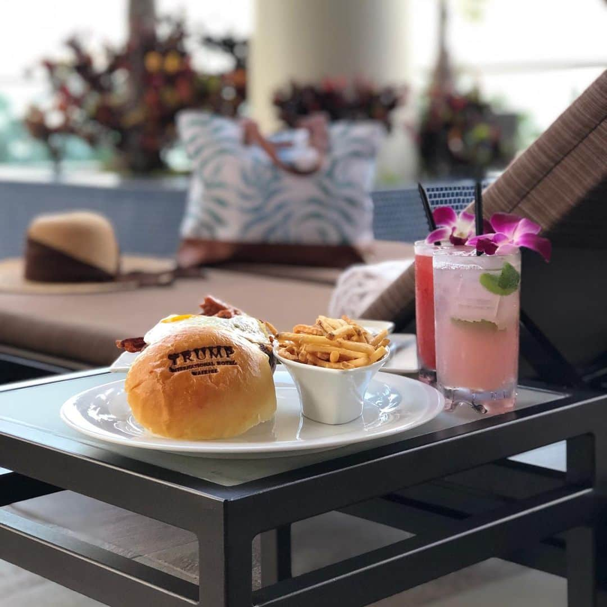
(1) What's the camera depth reading for the tall drink glass @ (477,327)?
[A] 134 centimetres
[B] 271 centimetres
Solution: [A]
(2) I'd like the distance from the camera to the fried egg @ (200,320).
[A] 204 centimetres
[B] 130 centimetres
Solution: [B]
(3) Is the red drink @ (425,309) or is the hamburger @ (203,376) the farther one from the camera?
[A] the red drink
[B] the hamburger
Solution: [A]
(4) At what distance from the camera does point (186,390) appear?
[A] 65 centimetres
[B] 230 centimetres
[C] 122 centimetres
[D] 433 centimetres
Solution: [C]
(5) Depth-wise, point (392,307) or point (270,500): which comes first?
[A] point (392,307)
[B] point (270,500)
Solution: [B]
(6) the depth at the white ceramic bowl @ (331,389)?
[A] 125 centimetres
[B] 998 centimetres
[C] 250 centimetres
[D] 499 centimetres
Solution: [A]
